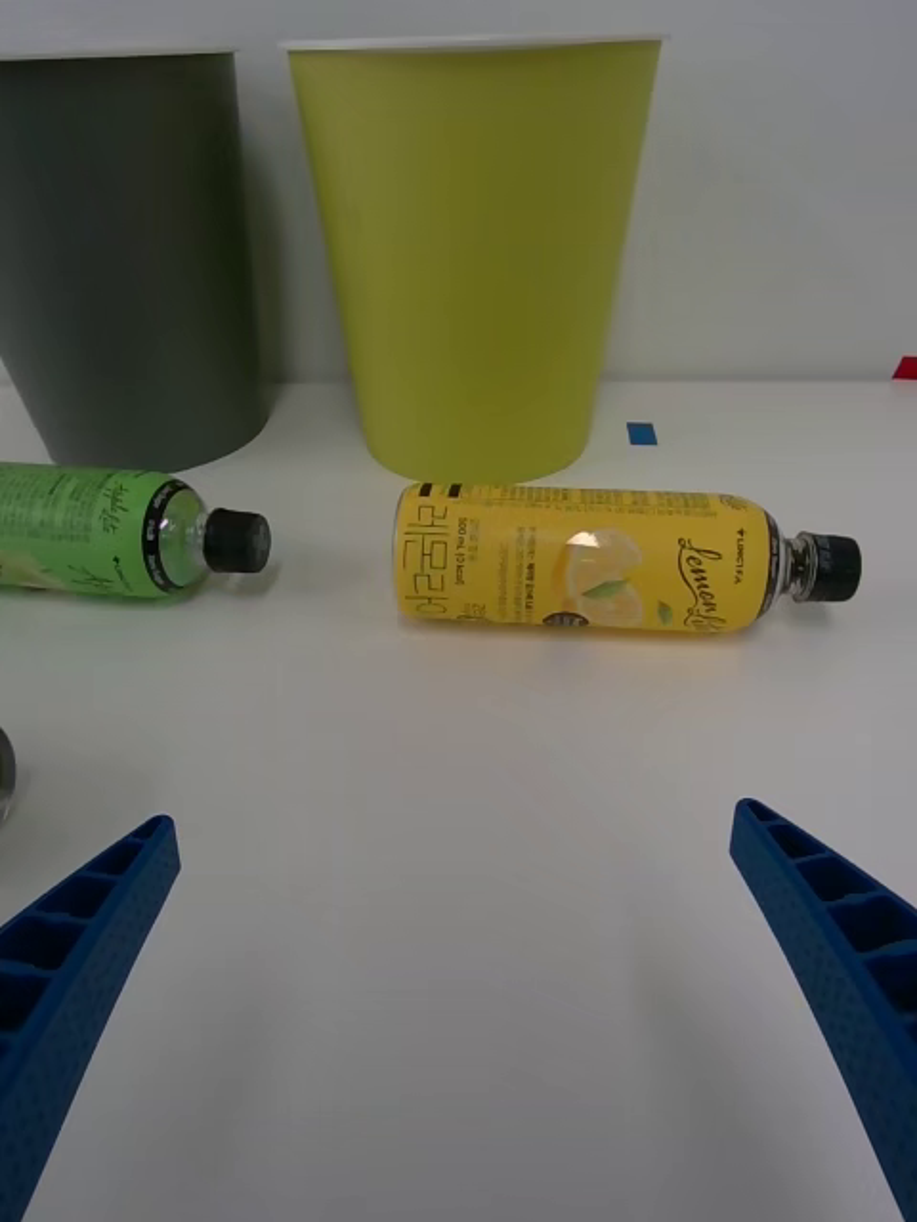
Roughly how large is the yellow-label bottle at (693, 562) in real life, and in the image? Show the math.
Actual size ≈ 20.8 cm
Endpoints: (394, 548), (860, 570)
Apparent size = √((860 − 394)² + (570 − 548)²) = 467 px
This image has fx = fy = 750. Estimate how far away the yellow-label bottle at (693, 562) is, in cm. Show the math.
Depth = focal length × actual size / apparent size = 750 × 20.8 / 467 = 33.4 cm
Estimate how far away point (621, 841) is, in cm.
26.8
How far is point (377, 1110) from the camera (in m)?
0.202
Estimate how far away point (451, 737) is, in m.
0.309
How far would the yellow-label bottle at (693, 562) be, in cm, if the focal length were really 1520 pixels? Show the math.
Depth = focal length × actual size / apparent size = 1520 × 20.8 / 467 = 67.7 cm
